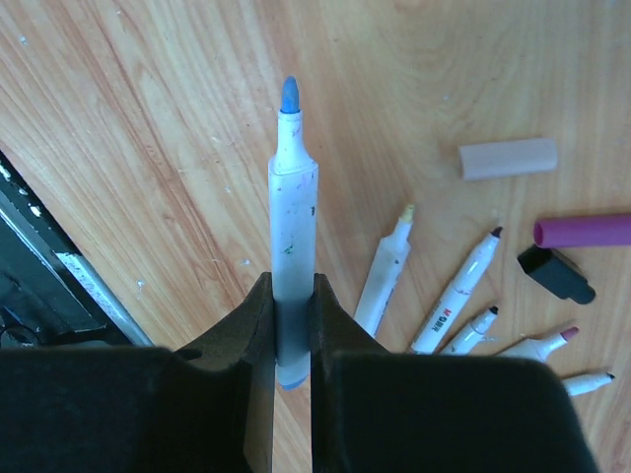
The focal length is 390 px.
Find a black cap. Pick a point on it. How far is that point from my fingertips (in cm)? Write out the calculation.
Where the fingertips would meet: pixel (296, 284), depth ≈ 14.9 cm
Black cap: pixel (548, 266), depth ≈ 14.9 cm
Forward = object depth - fingertip depth = 14.9 - 14.9 = 0.0 cm
Right of the fingertips ≈ 9.9 cm
Down from the fingertips ≈ -0.7 cm
Straight-line distance = sqrt(forward^2 + right^2 + down^2) = sqrt(0.0^2 + 9.9^2 + (-0.7)^2) = 9.9 cm
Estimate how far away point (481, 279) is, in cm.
17.0
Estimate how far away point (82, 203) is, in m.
0.167
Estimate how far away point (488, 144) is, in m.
0.132
